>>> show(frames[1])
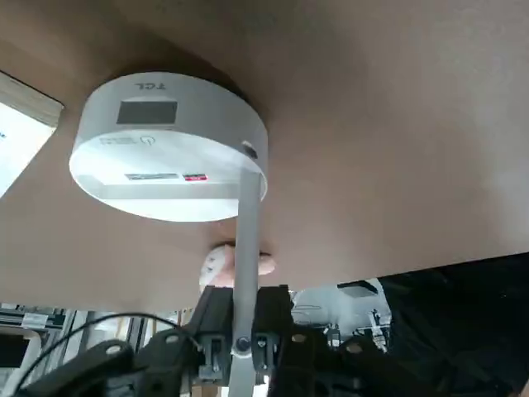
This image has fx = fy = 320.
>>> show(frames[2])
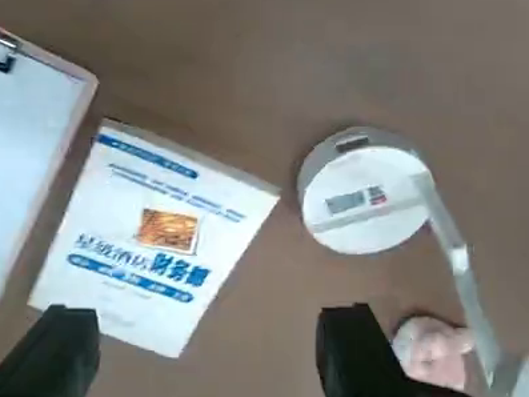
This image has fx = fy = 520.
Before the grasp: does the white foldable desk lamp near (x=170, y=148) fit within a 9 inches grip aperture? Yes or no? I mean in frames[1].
Yes.
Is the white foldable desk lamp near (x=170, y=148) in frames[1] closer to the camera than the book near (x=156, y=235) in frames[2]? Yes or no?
Yes.
